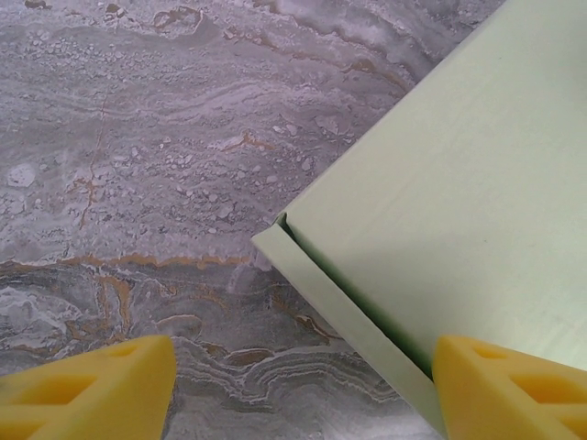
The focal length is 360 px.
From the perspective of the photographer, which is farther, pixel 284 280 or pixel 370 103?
pixel 370 103

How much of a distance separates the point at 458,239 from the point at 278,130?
0.09 m

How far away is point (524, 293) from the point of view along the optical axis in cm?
9.7

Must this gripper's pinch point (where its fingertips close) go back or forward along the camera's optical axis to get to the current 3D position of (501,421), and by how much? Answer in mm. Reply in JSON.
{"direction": "back", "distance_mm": 30}

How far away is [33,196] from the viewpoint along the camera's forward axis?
141mm

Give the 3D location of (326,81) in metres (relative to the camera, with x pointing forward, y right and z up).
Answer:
(0.160, 0.013, 0.062)

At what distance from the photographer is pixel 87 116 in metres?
0.15

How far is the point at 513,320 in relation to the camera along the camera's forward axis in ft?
0.31

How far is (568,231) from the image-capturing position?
101mm

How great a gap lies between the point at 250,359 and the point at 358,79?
4.96 inches

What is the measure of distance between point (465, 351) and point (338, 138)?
10.0 centimetres

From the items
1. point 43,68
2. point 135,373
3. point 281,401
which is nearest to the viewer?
point 135,373

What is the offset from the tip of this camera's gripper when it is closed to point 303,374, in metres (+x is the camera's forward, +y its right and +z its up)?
(0.038, 0.001, -0.021)

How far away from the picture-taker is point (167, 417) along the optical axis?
12.5cm

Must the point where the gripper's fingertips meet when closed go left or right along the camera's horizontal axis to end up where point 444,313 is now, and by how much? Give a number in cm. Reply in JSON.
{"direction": "right", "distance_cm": 3.8}

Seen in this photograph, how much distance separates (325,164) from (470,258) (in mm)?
72

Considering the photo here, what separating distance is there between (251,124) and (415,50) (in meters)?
0.09

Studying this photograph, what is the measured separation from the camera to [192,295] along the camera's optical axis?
0.14 metres

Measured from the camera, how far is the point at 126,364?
73 mm

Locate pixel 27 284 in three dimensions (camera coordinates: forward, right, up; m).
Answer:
(0.133, -0.101, -0.024)

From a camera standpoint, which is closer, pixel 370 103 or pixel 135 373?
pixel 135 373

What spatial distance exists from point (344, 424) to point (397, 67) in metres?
0.15

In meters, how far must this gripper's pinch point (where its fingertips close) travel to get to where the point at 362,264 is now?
0.03

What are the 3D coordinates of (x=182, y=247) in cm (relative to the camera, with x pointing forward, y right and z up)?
(13.9, -4.4, -1.1)

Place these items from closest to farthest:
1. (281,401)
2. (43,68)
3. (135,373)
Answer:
(135,373), (281,401), (43,68)

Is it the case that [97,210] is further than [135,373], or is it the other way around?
[97,210]

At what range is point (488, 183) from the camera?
0.10 meters
